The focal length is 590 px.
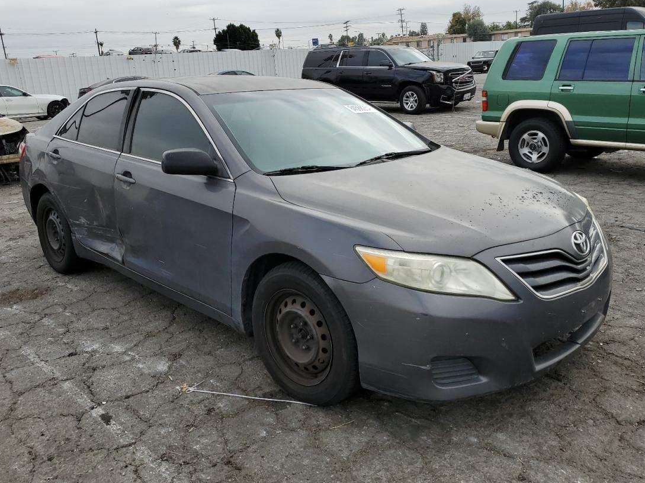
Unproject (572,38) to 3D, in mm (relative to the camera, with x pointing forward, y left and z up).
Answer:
(8009, -3414, 2771)

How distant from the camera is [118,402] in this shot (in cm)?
312

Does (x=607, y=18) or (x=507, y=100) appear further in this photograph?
(x=607, y=18)

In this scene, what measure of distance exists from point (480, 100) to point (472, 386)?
1911 centimetres

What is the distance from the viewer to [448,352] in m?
2.45

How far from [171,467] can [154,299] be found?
6.82ft

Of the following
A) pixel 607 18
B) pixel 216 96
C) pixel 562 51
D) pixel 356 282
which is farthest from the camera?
pixel 607 18

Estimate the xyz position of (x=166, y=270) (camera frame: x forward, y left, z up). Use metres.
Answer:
(3.64, 0.96, -0.18)

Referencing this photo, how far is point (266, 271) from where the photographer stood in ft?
10.1

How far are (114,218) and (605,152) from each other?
7.37 meters

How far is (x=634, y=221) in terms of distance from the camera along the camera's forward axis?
5981 millimetres

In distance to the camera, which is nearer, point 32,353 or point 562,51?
point 32,353

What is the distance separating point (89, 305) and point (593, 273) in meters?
3.48

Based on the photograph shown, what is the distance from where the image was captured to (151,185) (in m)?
3.65

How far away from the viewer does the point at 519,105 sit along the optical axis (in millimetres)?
8310

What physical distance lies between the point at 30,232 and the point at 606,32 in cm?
760

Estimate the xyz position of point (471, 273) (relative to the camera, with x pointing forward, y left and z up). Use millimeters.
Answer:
(2470, -625, -136)

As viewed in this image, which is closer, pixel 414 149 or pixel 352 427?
pixel 352 427

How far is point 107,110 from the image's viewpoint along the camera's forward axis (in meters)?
4.36

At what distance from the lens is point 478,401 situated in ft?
9.78

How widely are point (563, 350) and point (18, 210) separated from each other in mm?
7473

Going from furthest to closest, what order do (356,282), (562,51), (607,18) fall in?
(607,18)
(562,51)
(356,282)

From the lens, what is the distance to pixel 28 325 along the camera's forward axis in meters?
4.14
